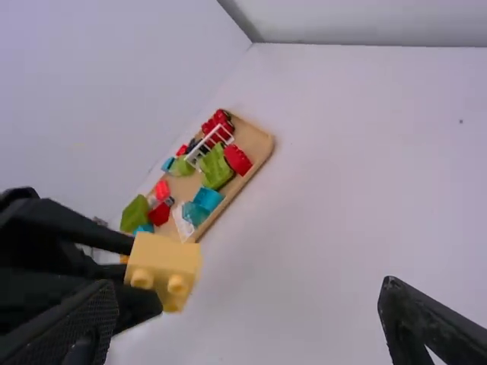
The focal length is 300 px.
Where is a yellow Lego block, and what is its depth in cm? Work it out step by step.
Location: (163, 265)
Edges: (127, 264), (196, 281)
Span in the image = sqrt((196 - 127)^2 + (281 - 264)^2) = 71 px
Actual span: about 3.1 cm
Distance = focal length * actual span / span in the image = 300 * 3.1 / 71 = 13.1 cm
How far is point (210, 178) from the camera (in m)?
0.504
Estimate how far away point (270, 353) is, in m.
0.291
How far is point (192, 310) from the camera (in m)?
0.399
